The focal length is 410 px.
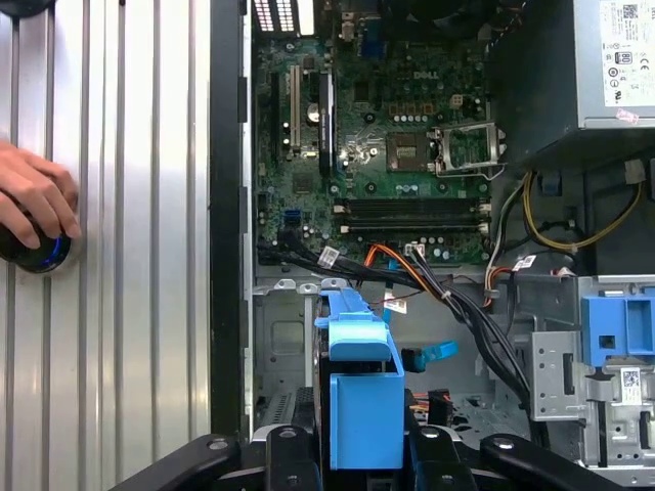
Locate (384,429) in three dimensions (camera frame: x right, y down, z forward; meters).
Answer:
(0.016, 0.049, 0.111)

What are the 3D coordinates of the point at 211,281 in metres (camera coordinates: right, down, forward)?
(-0.074, 0.021, 0.265)

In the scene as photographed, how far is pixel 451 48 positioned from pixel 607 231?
243 millimetres

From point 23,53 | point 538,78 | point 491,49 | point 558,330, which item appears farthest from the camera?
point 23,53

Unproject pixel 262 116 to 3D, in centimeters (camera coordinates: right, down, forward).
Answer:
(-6.6, -14.2, 43.0)

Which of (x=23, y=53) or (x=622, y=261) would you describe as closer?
(x=622, y=261)

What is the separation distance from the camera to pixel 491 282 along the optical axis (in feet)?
1.31

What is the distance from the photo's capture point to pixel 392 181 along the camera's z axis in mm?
427

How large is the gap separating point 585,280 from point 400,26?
0.871 feet

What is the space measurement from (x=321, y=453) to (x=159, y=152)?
1.361 feet

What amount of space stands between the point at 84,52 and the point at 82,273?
0.25 m

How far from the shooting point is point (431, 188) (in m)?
0.43

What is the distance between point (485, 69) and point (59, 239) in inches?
18.99

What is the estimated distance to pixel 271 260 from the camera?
0.41 metres

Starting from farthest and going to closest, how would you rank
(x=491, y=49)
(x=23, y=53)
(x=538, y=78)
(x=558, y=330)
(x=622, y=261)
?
1. (x=23, y=53)
2. (x=491, y=49)
3. (x=622, y=261)
4. (x=538, y=78)
5. (x=558, y=330)

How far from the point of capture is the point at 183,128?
44.9 centimetres

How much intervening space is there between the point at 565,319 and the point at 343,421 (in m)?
0.25

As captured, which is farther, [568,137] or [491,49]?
[491,49]

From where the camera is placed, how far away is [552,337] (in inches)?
10.85

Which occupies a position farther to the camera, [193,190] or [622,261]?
[193,190]

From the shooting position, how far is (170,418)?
436 mm

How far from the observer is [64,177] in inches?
16.85

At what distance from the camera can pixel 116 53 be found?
0.45m
